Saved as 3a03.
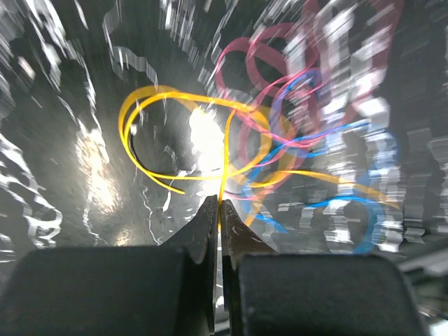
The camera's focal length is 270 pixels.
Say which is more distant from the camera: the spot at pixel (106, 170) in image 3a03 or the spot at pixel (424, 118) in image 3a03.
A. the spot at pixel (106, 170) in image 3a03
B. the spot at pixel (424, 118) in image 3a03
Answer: B
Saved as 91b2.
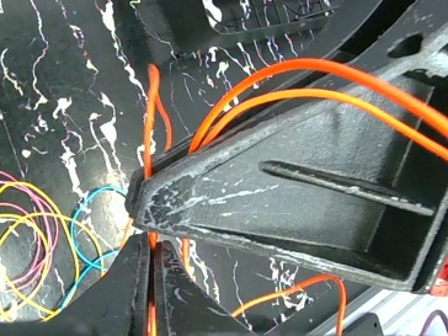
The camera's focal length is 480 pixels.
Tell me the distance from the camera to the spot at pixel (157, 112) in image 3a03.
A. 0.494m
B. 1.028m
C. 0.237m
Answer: C
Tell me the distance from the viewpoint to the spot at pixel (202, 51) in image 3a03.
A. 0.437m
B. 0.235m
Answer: B
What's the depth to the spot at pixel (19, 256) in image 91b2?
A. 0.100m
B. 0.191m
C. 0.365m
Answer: C
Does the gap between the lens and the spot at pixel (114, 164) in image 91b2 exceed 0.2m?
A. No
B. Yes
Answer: B
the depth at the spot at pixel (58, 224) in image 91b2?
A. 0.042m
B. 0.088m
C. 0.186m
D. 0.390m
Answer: D
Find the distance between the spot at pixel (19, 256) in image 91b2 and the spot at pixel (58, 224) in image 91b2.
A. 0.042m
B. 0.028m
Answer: A
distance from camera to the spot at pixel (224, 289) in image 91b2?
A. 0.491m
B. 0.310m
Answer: A
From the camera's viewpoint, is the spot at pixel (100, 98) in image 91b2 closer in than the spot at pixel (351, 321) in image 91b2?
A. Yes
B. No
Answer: A
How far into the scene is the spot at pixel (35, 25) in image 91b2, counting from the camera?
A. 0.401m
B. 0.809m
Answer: A
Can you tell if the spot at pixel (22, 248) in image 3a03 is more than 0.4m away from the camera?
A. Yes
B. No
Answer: B
